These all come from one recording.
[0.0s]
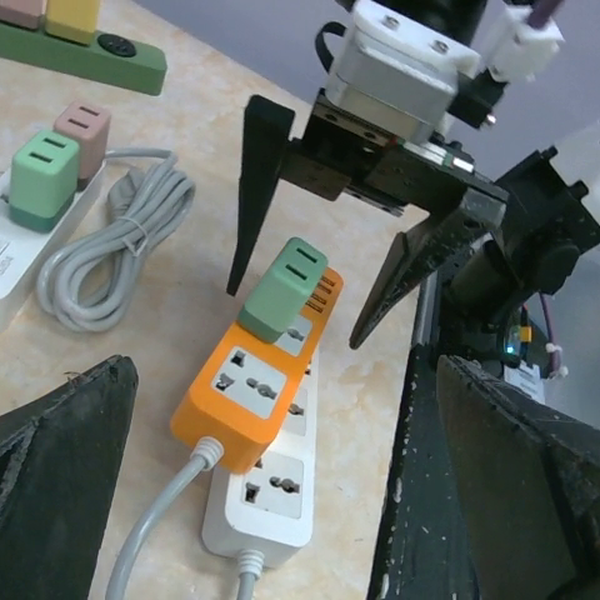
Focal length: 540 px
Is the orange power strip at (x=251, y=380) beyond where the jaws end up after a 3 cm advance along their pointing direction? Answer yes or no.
yes
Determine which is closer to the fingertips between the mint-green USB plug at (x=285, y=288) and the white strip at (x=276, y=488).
mint-green USB plug
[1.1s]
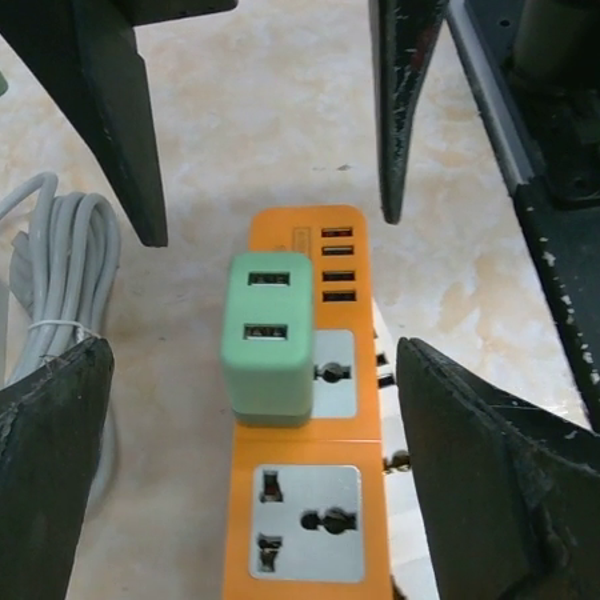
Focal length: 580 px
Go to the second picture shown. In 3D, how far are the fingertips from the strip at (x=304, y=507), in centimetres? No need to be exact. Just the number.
6
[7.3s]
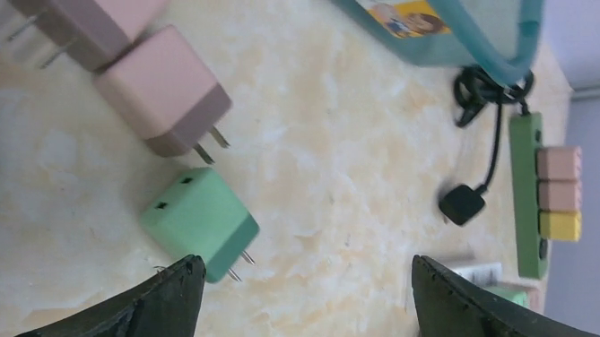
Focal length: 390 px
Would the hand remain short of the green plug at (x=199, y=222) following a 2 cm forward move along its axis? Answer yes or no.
yes
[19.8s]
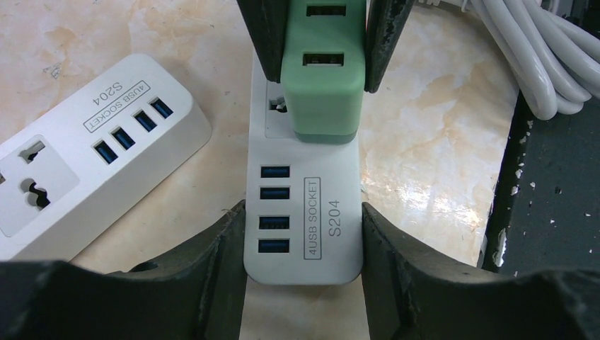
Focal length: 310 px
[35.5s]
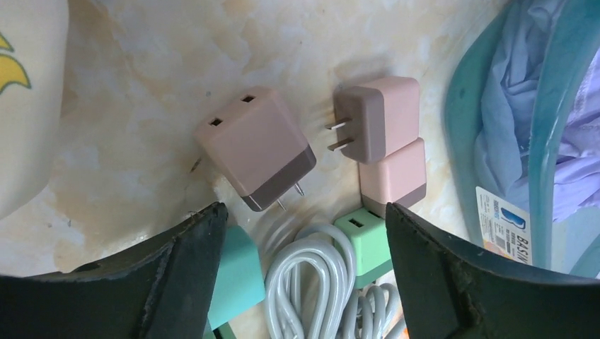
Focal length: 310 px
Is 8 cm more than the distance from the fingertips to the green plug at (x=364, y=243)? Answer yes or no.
yes
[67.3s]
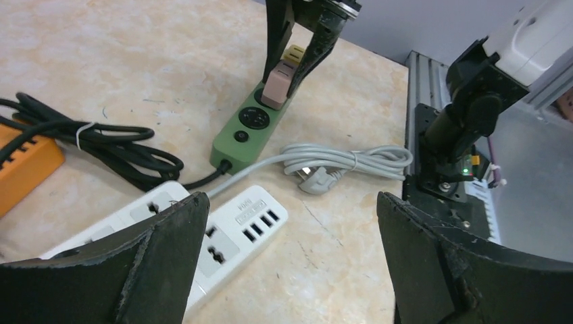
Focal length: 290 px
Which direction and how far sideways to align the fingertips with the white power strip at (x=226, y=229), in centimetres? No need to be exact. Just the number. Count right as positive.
-5
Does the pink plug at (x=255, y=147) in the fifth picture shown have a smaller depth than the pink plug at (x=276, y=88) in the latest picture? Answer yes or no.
yes
